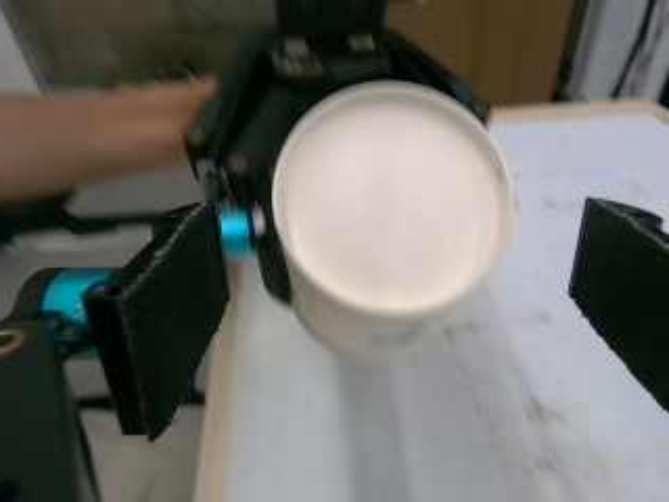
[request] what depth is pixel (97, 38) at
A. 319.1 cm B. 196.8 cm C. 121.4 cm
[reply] B
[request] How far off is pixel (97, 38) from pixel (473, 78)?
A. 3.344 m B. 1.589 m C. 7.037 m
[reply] B
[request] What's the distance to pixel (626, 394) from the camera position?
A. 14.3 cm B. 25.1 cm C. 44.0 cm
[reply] B
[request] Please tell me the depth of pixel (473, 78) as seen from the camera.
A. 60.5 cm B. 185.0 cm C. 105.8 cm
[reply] B
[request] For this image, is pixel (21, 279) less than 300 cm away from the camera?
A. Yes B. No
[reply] A
